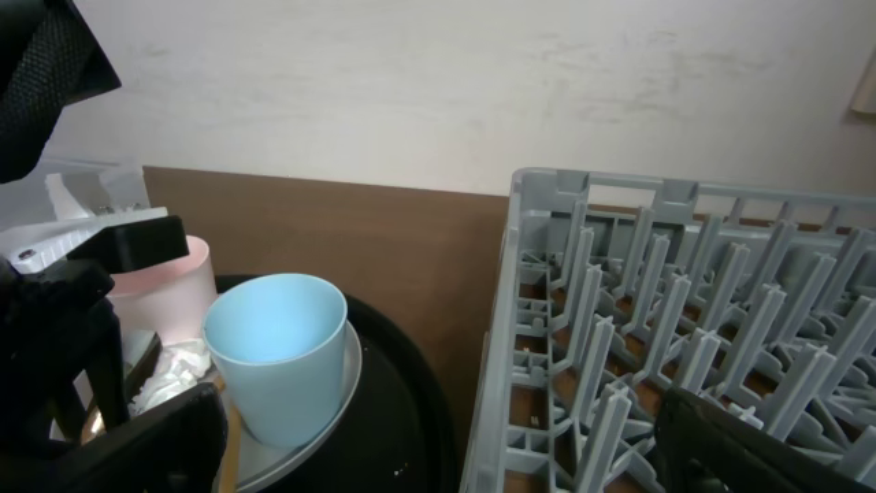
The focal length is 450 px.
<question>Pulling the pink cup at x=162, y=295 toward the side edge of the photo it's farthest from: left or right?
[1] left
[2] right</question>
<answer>2</answer>
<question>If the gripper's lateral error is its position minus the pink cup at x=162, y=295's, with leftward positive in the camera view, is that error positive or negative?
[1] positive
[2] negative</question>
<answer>2</answer>
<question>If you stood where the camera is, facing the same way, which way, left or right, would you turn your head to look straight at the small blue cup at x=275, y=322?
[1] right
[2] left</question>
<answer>2</answer>
